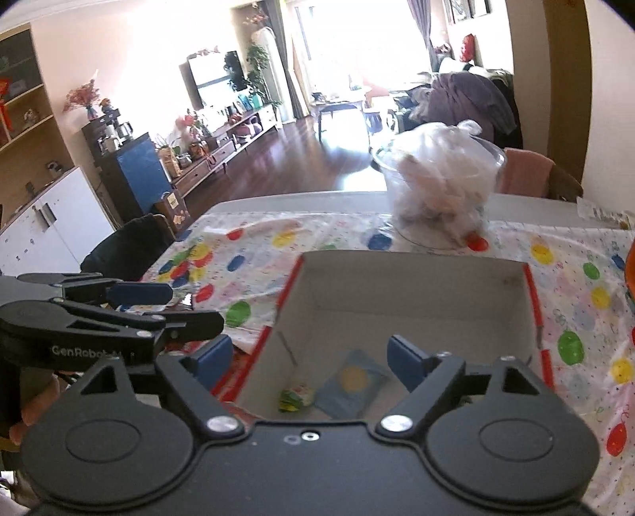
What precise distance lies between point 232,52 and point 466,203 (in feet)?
14.67

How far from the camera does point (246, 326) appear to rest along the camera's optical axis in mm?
441

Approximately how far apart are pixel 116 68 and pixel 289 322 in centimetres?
307.2

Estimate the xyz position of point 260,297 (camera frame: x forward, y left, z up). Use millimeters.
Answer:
(482, 84, -43)

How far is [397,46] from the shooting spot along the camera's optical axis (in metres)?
3.31

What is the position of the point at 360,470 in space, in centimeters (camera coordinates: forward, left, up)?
(4.4, -0.9, -3.6)

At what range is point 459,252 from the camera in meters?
0.45

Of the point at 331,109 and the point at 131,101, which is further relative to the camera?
the point at 331,109

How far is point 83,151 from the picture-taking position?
1781 mm

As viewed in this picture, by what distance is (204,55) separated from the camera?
2.87 metres

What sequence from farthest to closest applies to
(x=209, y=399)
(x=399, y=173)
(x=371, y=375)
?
(x=399, y=173) → (x=371, y=375) → (x=209, y=399)

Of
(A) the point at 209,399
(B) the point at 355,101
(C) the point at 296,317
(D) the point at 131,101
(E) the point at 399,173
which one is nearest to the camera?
(A) the point at 209,399

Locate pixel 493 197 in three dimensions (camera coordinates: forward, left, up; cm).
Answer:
(55.4, -40.2, 16.4)

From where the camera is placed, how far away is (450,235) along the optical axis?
46.4 cm

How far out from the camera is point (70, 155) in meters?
1.49

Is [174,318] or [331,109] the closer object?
[174,318]

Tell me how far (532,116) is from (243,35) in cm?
427.2

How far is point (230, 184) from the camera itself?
10.185ft

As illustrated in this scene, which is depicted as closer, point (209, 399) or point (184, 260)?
point (209, 399)

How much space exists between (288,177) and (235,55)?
2.44 meters

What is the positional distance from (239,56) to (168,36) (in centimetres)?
141.8

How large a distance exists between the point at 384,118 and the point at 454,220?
387.0cm

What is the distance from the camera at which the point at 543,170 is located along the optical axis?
0.58 metres
